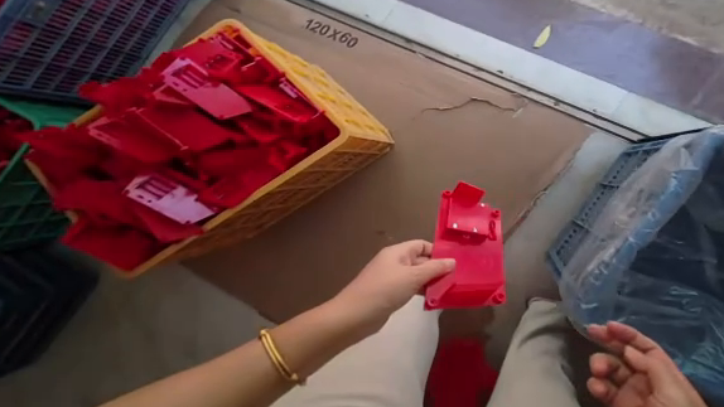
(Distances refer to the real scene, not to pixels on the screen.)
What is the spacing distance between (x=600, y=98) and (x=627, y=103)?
3.81 inches

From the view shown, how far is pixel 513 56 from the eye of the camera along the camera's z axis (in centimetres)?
104.0

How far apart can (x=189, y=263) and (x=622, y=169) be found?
1499 millimetres

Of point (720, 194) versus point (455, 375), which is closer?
point (720, 194)

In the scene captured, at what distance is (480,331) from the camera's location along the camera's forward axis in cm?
125.9

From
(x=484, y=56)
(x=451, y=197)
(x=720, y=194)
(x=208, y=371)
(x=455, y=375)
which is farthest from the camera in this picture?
(x=455, y=375)

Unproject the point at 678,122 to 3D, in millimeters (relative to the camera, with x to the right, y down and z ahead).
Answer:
(968, -310, 1013)

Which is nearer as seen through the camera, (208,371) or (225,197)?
(208,371)

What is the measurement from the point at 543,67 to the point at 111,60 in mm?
1427

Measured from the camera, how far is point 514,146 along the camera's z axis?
109.5cm

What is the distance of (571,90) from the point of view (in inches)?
39.96

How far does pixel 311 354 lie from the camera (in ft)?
1.140

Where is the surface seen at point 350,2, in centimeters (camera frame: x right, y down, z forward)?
(-4.9, -88.0, 118.8)

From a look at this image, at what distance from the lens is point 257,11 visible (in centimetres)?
128.0

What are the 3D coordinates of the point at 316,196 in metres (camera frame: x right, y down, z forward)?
(-0.132, -0.035, 1.306)

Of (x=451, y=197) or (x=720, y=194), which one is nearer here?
(x=451, y=197)

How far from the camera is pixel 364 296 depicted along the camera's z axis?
0.352 meters

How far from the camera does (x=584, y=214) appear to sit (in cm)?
95.2

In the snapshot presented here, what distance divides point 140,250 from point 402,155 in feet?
2.327

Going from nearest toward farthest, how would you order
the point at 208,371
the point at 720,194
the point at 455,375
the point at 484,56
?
the point at 208,371 → the point at 720,194 → the point at 484,56 → the point at 455,375

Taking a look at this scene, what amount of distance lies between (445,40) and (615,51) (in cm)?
52.2

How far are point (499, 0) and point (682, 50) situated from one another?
591mm

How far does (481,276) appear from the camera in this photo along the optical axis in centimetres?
40.7
